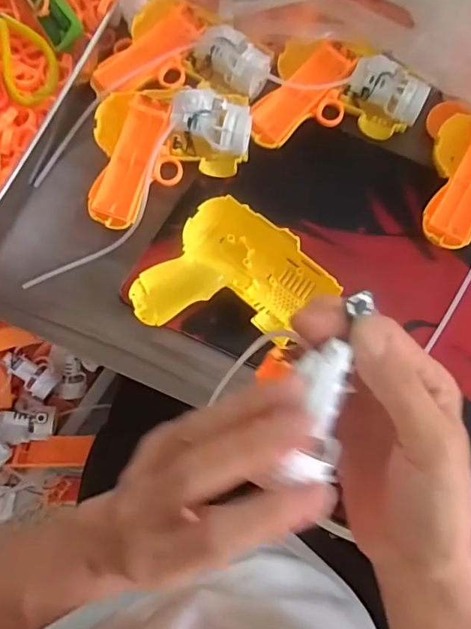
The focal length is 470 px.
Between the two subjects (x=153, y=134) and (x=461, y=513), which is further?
(x=153, y=134)

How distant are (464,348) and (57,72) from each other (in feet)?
1.37

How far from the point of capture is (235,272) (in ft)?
1.27

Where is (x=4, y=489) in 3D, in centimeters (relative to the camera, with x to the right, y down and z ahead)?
(-25.9, 19.5, 55.2)

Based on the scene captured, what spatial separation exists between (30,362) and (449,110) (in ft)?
1.70

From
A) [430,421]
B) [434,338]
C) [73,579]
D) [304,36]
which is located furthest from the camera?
[304,36]

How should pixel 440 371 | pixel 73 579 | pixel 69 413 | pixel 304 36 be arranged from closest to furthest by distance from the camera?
pixel 440 371 → pixel 73 579 → pixel 304 36 → pixel 69 413

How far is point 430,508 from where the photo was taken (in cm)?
19.0

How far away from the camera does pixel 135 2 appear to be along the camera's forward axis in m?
0.44

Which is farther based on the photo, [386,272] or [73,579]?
[386,272]

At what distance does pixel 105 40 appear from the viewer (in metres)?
0.44

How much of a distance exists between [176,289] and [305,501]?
0.749 ft

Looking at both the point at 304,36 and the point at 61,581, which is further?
the point at 304,36

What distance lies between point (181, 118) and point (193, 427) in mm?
290

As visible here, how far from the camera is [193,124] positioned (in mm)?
393

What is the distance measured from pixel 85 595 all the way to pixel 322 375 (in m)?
0.18

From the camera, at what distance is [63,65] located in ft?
1.36

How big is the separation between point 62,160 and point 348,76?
266 mm

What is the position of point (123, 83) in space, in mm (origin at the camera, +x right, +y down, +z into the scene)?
(-101, -209, 425)

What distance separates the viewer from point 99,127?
0.41 meters

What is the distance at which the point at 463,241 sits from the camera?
0.38 meters

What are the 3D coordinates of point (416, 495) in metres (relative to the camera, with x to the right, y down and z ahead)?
(0.074, 0.073, 0.193)

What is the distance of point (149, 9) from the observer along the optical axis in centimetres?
42.9
